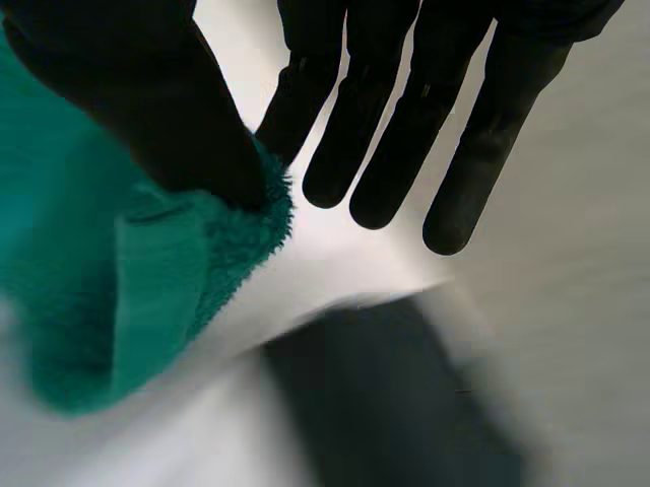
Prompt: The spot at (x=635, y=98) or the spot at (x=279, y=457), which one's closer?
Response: The spot at (x=279, y=457) is closer.

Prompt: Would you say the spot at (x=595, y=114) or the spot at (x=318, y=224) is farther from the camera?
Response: It's the spot at (x=595, y=114).

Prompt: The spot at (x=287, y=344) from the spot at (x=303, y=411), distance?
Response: I'd say 0.041 m.

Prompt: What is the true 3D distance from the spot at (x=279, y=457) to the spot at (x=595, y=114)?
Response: approx 0.513 m

